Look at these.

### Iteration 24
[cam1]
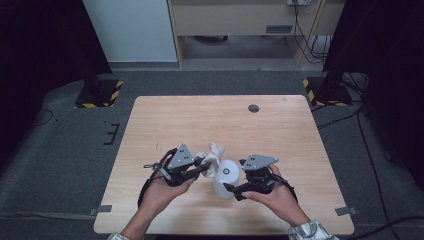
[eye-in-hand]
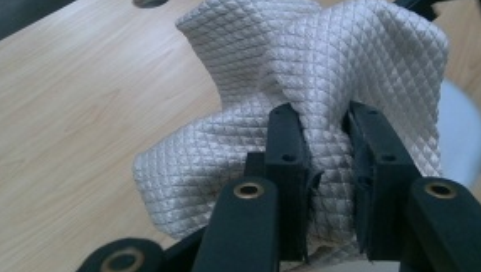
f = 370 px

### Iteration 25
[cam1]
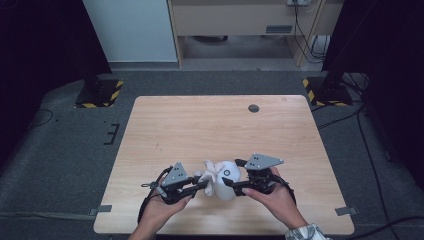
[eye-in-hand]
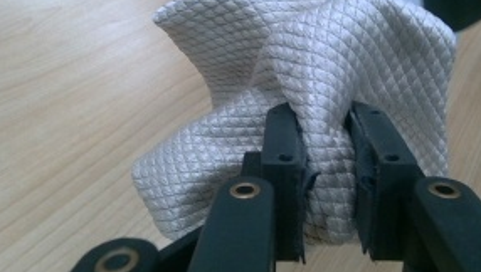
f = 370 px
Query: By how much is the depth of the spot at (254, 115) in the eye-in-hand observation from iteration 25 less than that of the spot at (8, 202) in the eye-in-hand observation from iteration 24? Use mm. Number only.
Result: 213
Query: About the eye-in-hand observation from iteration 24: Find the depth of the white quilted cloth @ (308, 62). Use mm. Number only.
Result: 84
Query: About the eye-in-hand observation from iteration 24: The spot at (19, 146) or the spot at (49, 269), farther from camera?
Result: spot at (19, 146)
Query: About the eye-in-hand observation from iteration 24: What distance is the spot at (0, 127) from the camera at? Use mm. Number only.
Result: 362
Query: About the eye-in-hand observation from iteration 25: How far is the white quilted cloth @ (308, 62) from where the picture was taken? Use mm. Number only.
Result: 81
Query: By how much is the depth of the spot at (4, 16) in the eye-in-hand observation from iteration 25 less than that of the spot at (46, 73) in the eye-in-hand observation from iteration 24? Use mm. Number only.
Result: 77
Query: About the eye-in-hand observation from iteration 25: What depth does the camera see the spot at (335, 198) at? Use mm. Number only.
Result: 78
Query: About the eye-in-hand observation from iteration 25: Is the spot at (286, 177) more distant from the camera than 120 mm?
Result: No
